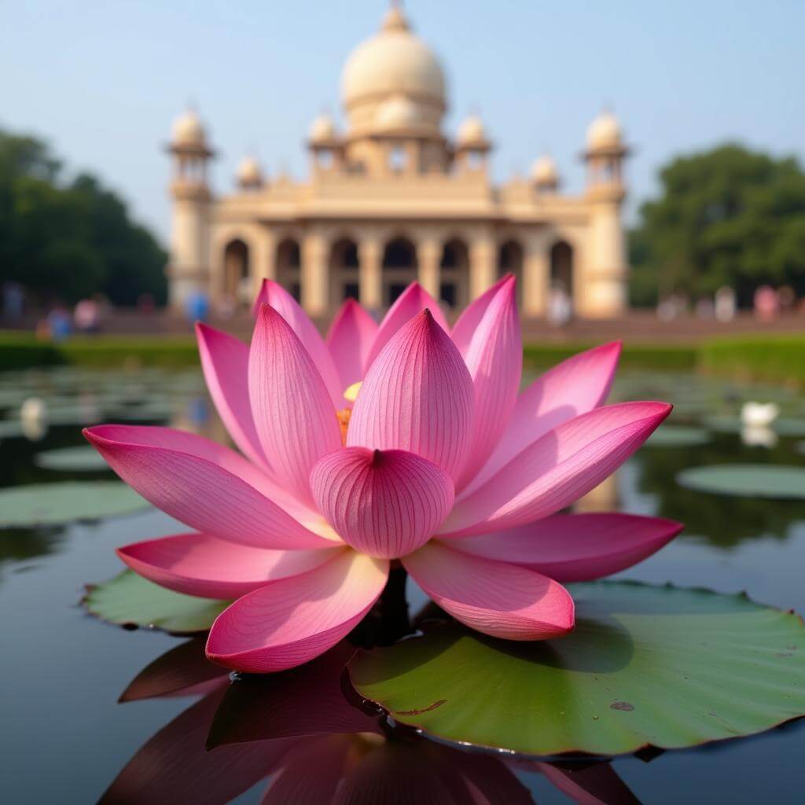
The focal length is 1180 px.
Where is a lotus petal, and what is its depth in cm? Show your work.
Pixel: (200, 485)
Opposite edges: (91, 428), (330, 545)
Size in pixels = sqrt((330 - 91)^2 + (545 - 428)^2) = 266 px
True size ≈ 9.4 cm
Depth = focal length * true size / size in pixels = 1180 * 9.4 / 266 = 41.7 cm
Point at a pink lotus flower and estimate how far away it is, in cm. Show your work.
Pixel: (387, 478)
Opposite edges: (141, 494), (652, 430)
Size in pixels = sqrt((652 - 141)^2 + (494 - 430)^2) = 515 px
True size ≈ 18.3 cm
Depth = focal length * true size / size in pixels = 1180 * 18.3 / 515 = 41.9 cm
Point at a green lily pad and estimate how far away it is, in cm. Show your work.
Pixel: (151, 605)
Opposite edges: (85, 596), (216, 616)
Size in pixels = sqrt((216 - 85)^2 + (616 - 596)^2) = 133 px
True size ≈ 4.9 cm
Depth = focal length * true size / size in pixels = 1180 * 4.9 / 133 = 43.5 cm
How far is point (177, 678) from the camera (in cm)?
41.9
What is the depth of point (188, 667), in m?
0.421
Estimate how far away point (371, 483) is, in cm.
41.3
